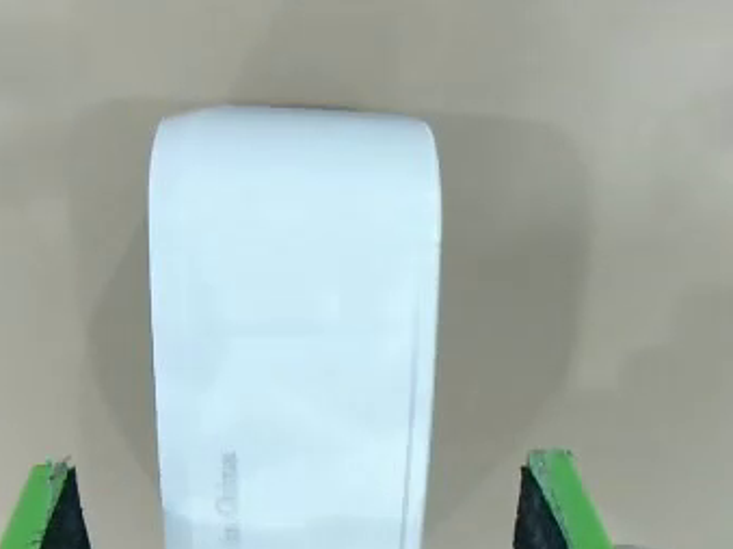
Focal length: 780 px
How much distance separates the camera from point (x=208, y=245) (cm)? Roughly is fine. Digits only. 12
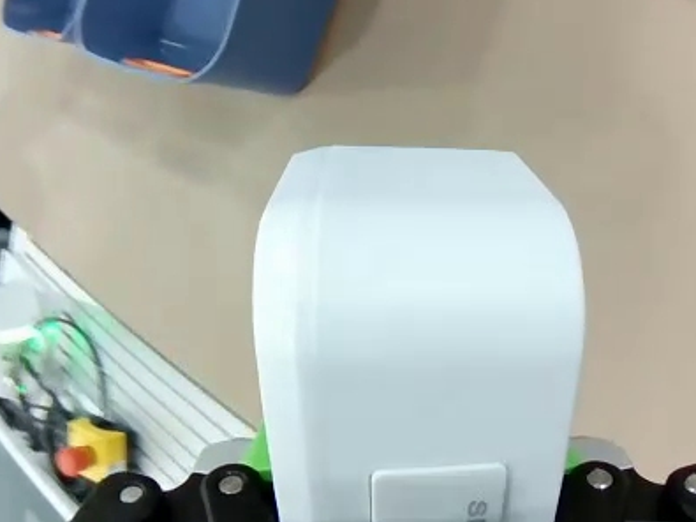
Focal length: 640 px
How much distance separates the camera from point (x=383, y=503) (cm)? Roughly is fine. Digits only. 10
